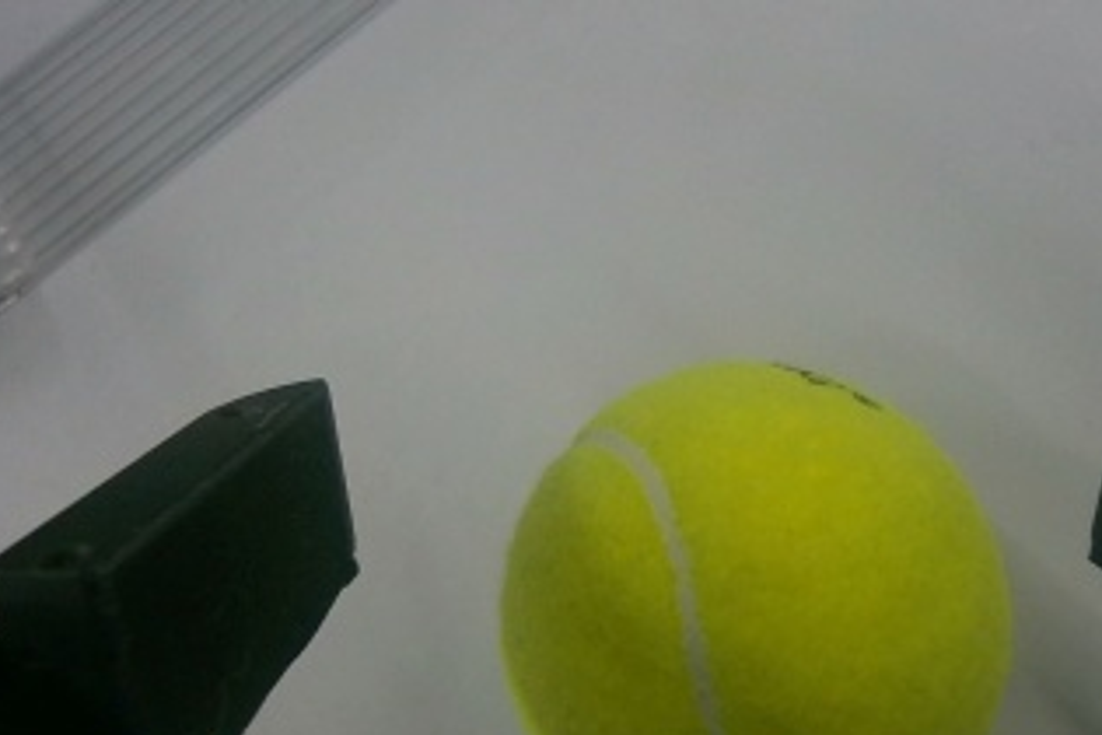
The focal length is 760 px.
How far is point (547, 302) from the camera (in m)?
0.173
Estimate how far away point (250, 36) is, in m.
0.236
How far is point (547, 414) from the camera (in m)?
0.162
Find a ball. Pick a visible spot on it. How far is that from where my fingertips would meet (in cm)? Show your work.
Where the fingertips would meet: at (726, 478), depth ≈ 11.2 cm
Ball: at (760, 593), depth ≈ 7.5 cm
Forward = object depth − fingertip depth = 7.5 − 11.2 = -3.7 cm
Right of the fingertips ≈ 0.0 cm
Down from the fingertips ≈ 0.9 cm
Distance = √(forward² + right² + down²) = √((-3.7)² + 0.0² + 0.9²) = 3.8 cm
